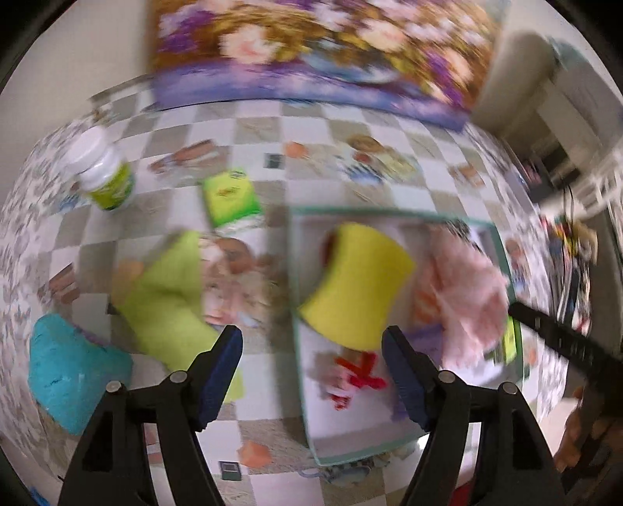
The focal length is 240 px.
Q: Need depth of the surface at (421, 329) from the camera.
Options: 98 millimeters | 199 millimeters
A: 199 millimeters
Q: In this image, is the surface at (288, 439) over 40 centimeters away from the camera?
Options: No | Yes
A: No
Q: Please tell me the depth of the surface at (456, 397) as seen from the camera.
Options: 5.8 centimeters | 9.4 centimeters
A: 5.8 centimeters
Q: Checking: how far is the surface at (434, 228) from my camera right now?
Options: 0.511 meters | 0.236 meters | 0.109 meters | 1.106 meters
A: 0.236 meters
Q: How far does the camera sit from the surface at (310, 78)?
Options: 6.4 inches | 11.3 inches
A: 11.3 inches
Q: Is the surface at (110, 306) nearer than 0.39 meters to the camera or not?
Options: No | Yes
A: Yes
